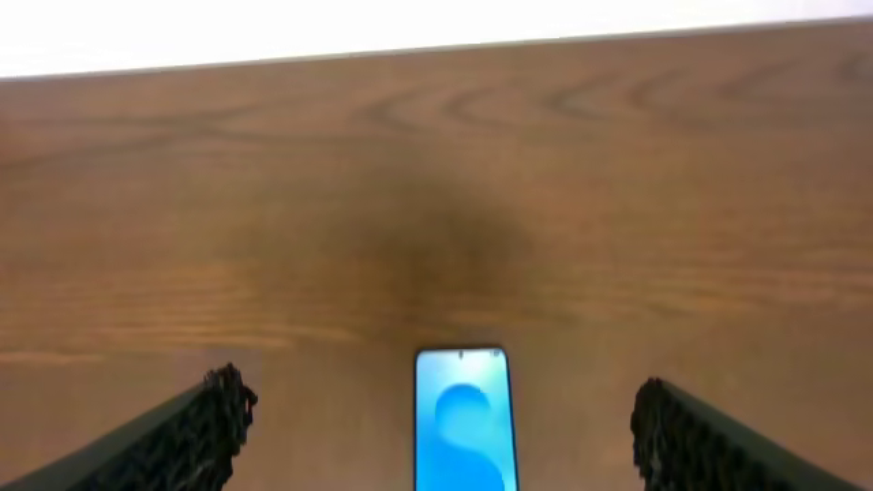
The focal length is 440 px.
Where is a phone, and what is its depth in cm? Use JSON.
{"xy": [465, 434], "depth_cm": 33.0}
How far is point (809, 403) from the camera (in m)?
0.34
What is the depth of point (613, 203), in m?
0.42
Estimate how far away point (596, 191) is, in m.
0.43
